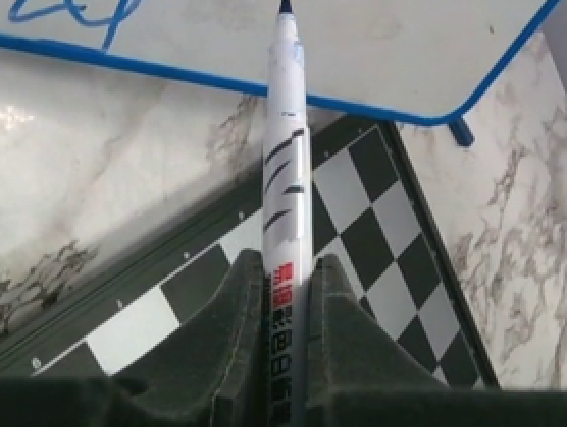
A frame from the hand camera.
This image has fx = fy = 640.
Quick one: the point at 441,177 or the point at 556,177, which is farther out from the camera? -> the point at 556,177
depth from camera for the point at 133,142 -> 27.7 cm
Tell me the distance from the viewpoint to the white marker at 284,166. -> 13.3 cm
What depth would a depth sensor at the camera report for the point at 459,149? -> 48.3 cm
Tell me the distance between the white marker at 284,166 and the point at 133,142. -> 15.9 cm
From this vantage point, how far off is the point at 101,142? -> 26.6 cm
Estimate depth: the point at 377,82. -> 27.6 cm
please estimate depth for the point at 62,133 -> 25.4 cm
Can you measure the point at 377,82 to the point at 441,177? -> 19.9 cm
